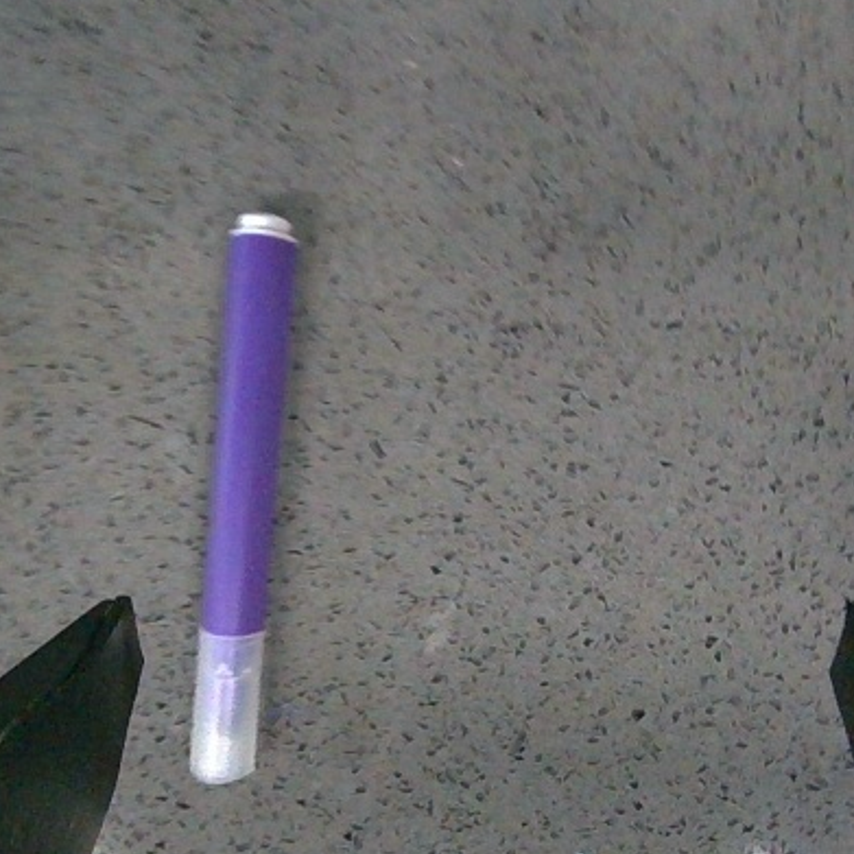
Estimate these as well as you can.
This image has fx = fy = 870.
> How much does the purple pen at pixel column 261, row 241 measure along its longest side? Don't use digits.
thirteen centimetres
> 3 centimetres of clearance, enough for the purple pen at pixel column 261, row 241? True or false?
true
